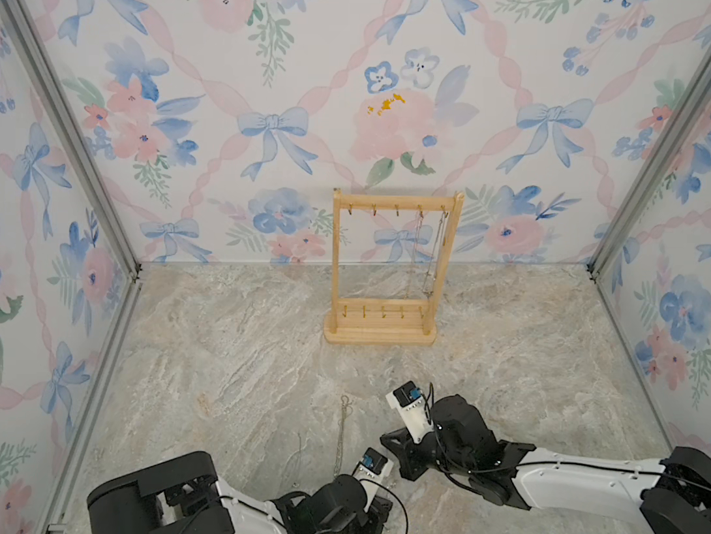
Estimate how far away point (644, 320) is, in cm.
109.1
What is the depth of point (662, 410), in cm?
103.8
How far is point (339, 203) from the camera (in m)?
0.84
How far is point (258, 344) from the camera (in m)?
1.08
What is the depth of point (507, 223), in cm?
117.5
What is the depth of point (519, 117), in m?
0.97
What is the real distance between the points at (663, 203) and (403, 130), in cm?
58.1
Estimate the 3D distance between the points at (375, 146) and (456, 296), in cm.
40.4
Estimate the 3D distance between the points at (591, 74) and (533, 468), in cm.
73.4
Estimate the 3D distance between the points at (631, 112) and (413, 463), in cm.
80.2
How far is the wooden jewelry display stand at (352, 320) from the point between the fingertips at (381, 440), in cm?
32.3
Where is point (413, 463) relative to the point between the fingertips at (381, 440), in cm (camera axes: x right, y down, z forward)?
4.2, 1.3, -9.8
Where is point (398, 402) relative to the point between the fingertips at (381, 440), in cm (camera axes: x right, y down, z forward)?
2.1, -8.3, -8.3
